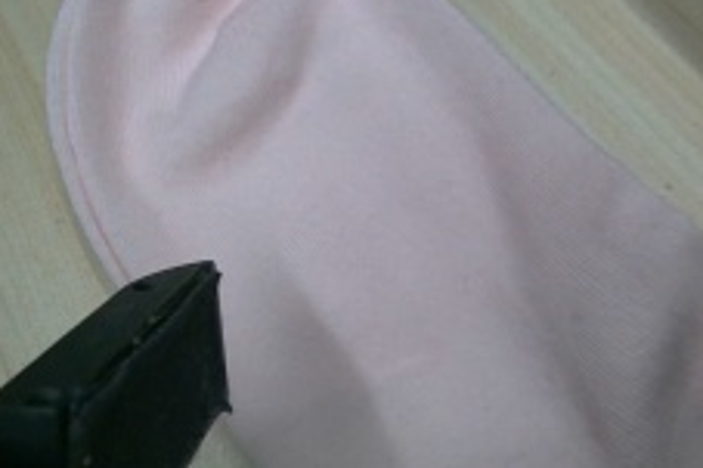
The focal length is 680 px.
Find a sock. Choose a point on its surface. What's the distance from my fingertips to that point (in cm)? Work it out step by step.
Where the fingertips would meet: pixel (495, 293), depth ≈ 11.2 cm
Sock: pixel (407, 286), depth ≈ 12.4 cm
Ahead = object depth - fingertip depth = 12.4 - 11.2 = 1.2 cm
Right of the fingertips ≈ -1.5 cm
Down from the fingertips ≈ 0.0 cm
Total distance = √(ahead² + right² + down²) = √(1.2² + (-1.5)² + 0.0²) = 1.9 cm
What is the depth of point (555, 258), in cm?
12.3
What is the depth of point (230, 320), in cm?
12.4
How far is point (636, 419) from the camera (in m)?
0.113
